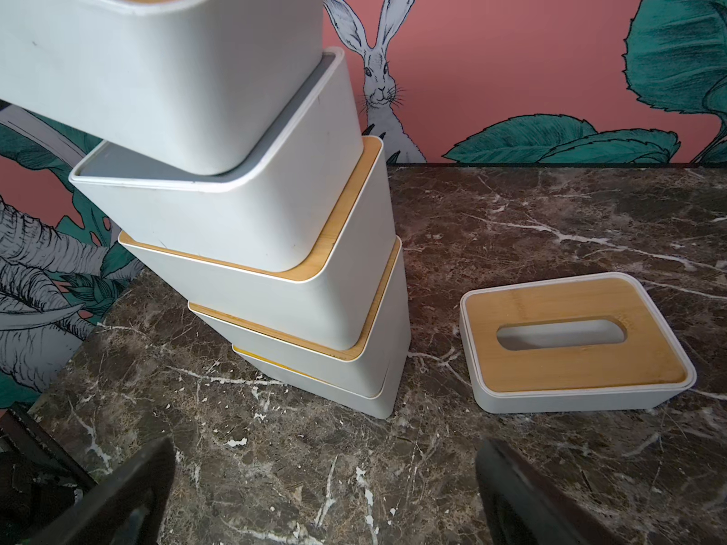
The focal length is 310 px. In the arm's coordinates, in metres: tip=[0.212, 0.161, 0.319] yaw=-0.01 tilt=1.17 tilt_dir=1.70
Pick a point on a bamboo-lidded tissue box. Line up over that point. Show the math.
Bamboo-lidded tissue box: at (572, 343)
Spot straight below the gripper: (411, 522)
Offset right in the image ≈ 0.201 m
Offset up in the image ≈ 0.145 m
Image right, in the arm's axes = (cos(yaw), sin(yaw)) = (cos(-0.01), sin(-0.01)) = (1.000, -0.010)
Image up, in the arm's axes = (-sin(yaw), cos(yaw)) = (0.010, 1.000)
Move = offset right × image right + offset up × image up = 0.201 × (1.000, -0.010) + 0.145 × (0.010, 1.000) = (0.202, 0.143) m
New position = tip + move = (0.212, 0.161) + (0.202, 0.143) = (0.414, 0.304) m
Distance to move = √(0.202² + 0.143²) = 0.247 m
Lined up before the move (within 0.02 m)? 0.247 ≥ 0.02, so no
